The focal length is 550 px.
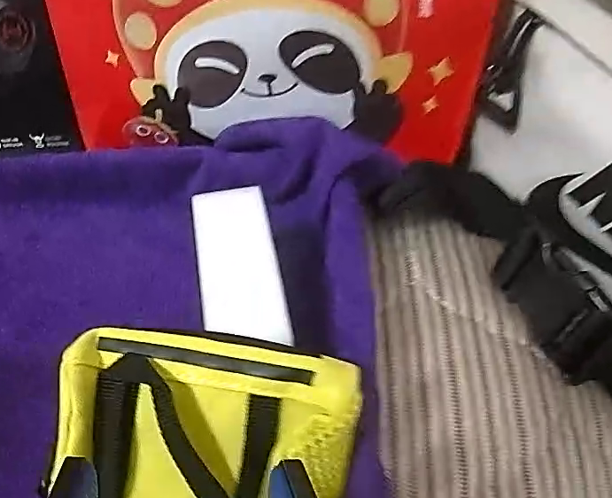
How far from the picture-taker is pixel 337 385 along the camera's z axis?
0.172 metres

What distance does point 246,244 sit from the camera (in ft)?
0.706

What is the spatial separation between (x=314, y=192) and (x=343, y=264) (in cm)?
5.1

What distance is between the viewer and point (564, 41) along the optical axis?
23.6cm

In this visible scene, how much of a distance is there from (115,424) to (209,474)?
36 mm

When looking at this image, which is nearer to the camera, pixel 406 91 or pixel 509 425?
pixel 509 425

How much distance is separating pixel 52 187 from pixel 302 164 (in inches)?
5.48

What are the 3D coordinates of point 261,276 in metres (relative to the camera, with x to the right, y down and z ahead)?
(-0.017, 0.011, 0.204)

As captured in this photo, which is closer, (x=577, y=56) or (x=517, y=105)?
(x=577, y=56)

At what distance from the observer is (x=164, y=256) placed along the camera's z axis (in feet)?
0.899

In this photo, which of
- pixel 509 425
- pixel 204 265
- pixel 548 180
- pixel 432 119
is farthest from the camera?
pixel 432 119

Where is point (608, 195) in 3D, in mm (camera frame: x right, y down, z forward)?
(150, -31, 237)

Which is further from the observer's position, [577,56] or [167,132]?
[167,132]

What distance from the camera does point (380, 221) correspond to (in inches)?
12.33

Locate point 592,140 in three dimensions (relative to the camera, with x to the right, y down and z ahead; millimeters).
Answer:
(142, -57, 237)

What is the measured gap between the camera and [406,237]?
1.008 feet

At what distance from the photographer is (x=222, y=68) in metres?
0.273

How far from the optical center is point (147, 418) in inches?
6.69

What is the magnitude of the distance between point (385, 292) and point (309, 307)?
4.8 centimetres

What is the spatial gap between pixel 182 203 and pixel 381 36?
0.454 ft

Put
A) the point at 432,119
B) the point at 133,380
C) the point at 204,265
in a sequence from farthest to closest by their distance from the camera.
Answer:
the point at 432,119 > the point at 204,265 > the point at 133,380

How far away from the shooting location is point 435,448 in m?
0.221

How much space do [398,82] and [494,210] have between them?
0.290ft
